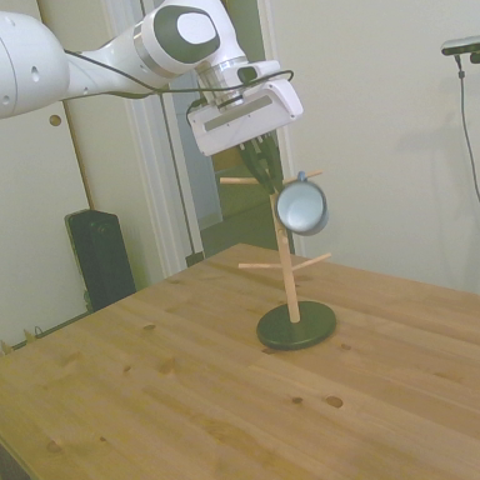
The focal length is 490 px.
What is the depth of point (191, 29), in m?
0.690
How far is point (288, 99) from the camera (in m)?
0.752
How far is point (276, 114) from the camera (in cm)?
76.9
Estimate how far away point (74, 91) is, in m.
0.659
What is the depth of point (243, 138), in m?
0.808
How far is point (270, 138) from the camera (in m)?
0.813
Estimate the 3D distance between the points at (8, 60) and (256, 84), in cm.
34.7
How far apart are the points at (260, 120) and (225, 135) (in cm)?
7.4
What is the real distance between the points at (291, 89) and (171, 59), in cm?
18.6
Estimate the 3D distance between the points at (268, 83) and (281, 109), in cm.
4.5
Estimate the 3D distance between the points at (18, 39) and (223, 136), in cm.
36.5
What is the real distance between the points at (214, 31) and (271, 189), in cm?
26.6
